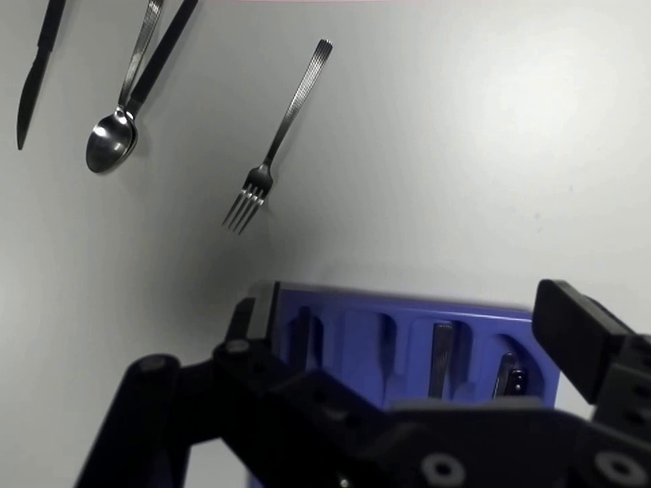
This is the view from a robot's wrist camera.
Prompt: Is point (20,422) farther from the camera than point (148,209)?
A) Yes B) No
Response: A

